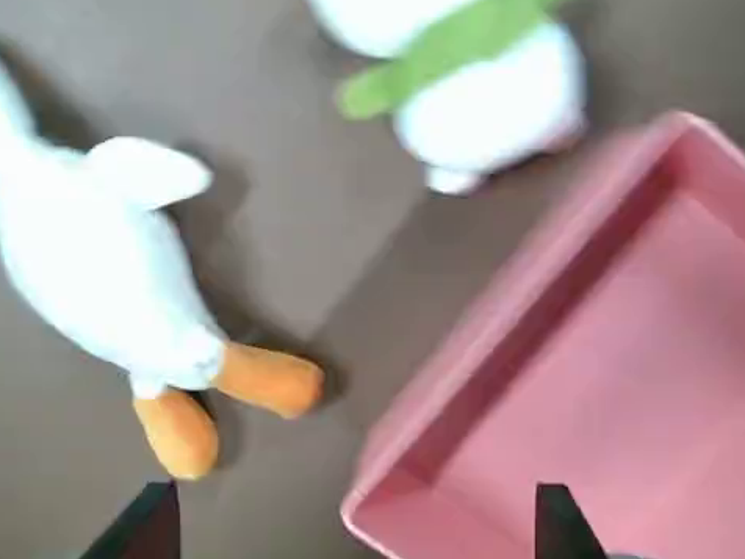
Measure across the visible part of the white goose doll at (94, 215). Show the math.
Actual size ≈ 13.5 cm
Opposite edges: (5, 266), (196, 159)
Size in pixels = √((196 - 5)² + (266 - 159)²) = 219 px
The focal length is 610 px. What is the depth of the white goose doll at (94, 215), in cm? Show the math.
Distance from the camera = focal length × actual size / size in pixels = 610 × 13.5 / 219 = 37.6 cm
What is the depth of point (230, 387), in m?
0.409
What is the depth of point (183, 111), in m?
0.420
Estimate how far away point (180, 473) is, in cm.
43.8
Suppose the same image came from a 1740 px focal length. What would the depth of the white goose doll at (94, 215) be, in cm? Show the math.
Distance from the camera = focal length × actual size / size in pixels = 1740 × 13.5 / 219 = 107.3 cm
